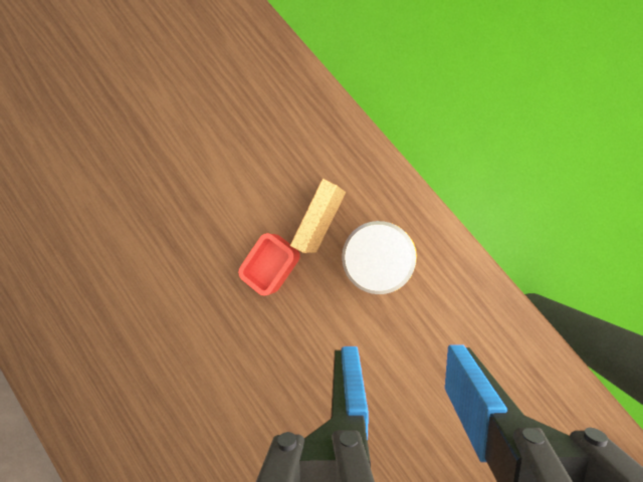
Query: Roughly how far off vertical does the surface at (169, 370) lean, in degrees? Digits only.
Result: 90
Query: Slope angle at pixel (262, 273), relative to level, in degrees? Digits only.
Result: 0
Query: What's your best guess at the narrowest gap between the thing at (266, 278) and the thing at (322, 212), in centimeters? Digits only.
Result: 1.1
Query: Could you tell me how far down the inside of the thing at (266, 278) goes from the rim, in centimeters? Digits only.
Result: 2.1
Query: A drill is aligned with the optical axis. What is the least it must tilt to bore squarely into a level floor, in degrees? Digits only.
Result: 15
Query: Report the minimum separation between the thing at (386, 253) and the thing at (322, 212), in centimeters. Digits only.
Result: 4.8
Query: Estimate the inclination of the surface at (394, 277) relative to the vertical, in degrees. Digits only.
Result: 90
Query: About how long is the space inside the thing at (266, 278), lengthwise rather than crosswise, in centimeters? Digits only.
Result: 6.1
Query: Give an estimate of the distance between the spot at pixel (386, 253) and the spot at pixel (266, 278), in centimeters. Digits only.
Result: 20.4
